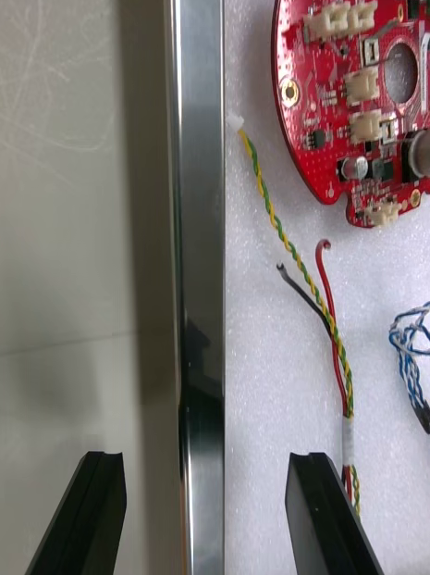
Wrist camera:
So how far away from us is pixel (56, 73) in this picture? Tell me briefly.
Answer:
Pixel (56, 73) sits 9.1 centimeters from the camera.
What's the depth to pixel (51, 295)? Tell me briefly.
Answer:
The distance from the camera to pixel (51, 295) is 10.3 centimeters.
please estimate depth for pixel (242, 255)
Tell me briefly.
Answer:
Looking through the camera, pixel (242, 255) is about 12.7 centimeters away.
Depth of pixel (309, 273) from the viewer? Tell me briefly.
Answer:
The distance between the lens and pixel (309, 273) is 14.1 centimeters.
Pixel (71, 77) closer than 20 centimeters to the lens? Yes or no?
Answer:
Yes.
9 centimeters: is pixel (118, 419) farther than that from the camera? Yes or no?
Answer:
Yes.
